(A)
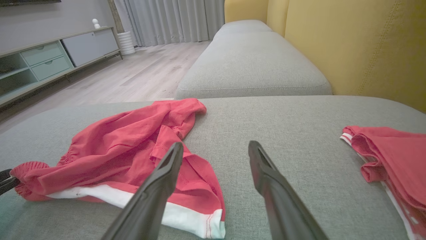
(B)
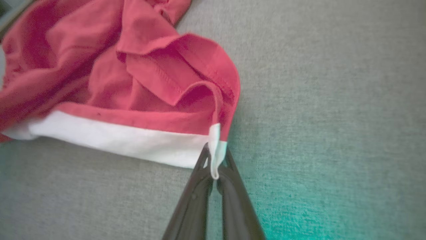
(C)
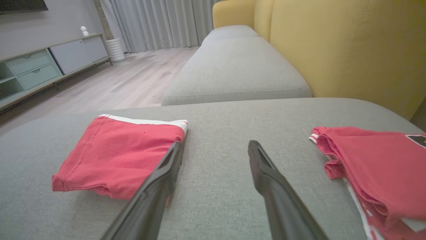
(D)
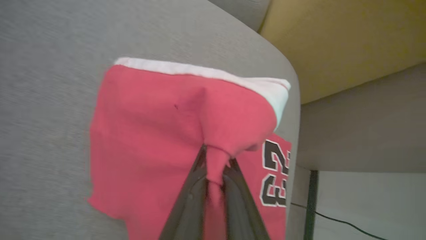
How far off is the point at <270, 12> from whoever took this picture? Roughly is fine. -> 0.44 m from the camera.
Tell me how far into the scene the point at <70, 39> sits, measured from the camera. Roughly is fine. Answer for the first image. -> 1.83 m.
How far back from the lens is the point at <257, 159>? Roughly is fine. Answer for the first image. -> Roughly 0.09 m from the viewpoint.
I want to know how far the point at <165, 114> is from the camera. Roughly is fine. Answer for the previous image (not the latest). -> Maybe 0.40 m.
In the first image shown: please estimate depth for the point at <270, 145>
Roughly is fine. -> Somewhere near 0.25 m.
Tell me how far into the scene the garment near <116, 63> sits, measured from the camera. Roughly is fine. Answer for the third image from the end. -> Looks like 0.13 m.
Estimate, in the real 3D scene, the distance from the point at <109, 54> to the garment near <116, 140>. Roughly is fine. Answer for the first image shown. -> Straight line: 2.89 m.
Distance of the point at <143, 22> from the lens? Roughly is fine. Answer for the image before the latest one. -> I'd say 3.20 m.
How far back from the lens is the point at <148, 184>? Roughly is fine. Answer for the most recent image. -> Its depth is about 0.15 m.
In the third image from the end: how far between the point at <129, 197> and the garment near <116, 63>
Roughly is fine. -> Somewhere around 0.10 m.
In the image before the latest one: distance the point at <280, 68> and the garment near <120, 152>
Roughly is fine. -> About 0.64 m.
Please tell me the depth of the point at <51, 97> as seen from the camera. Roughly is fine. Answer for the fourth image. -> About 0.16 m from the camera.
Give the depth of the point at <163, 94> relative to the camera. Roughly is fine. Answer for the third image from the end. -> 0.11 m.
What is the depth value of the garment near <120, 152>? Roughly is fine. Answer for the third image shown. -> The garment near <120, 152> sits about 0.24 m away.
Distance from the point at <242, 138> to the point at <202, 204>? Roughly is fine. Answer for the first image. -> Approximately 0.13 m.
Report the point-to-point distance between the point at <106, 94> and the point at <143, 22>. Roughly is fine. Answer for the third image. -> Close to 2.43 m.
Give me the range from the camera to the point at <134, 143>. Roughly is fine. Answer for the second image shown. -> Roughly 0.11 m.
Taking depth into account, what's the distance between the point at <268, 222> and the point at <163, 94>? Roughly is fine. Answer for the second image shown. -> Best guess: 0.10 m.
